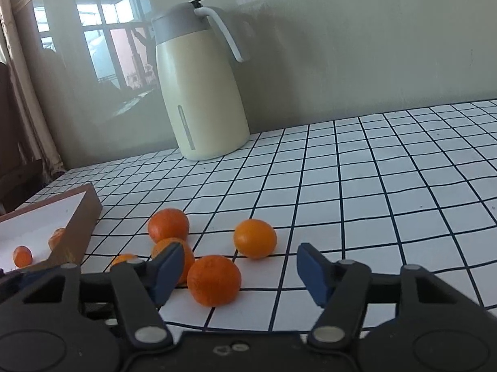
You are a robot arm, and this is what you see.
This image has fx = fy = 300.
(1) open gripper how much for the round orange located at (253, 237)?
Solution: About 1.4 inches
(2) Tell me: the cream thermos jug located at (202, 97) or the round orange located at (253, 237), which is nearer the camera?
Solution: The round orange
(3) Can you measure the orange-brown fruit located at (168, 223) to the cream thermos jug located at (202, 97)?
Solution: About 10.0 inches
